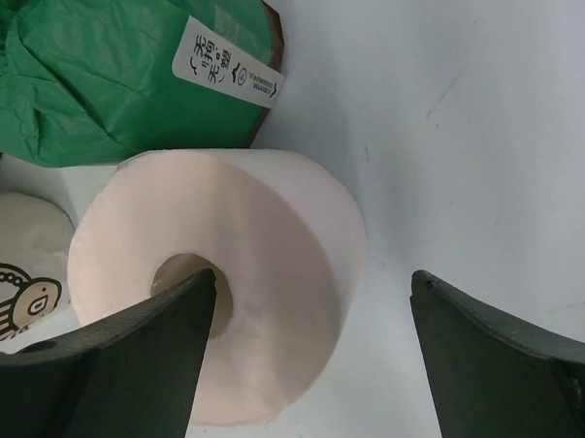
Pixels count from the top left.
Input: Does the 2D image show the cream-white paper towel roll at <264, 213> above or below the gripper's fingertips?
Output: Above.
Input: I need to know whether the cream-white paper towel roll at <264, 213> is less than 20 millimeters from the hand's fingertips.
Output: No.
